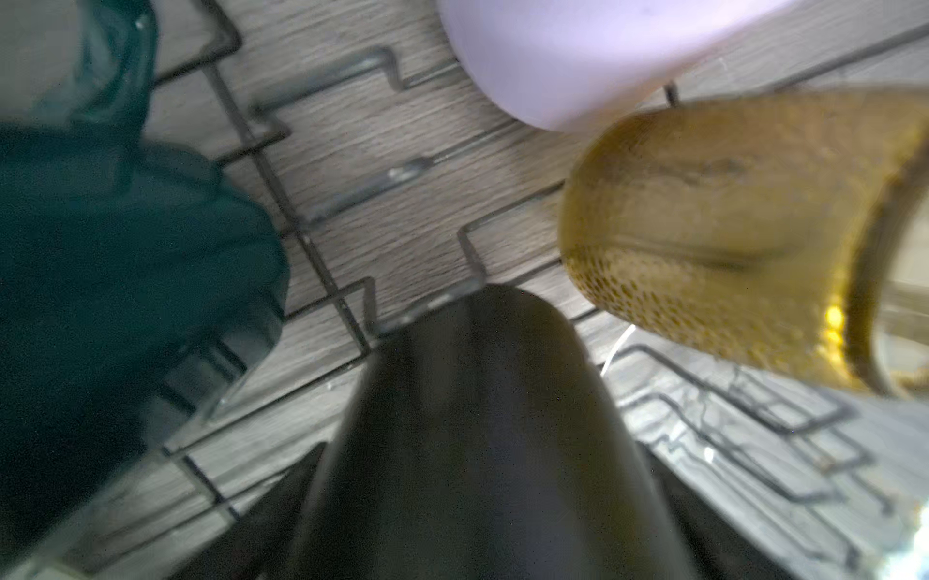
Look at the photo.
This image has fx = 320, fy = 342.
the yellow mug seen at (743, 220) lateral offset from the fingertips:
right by 5.3cm
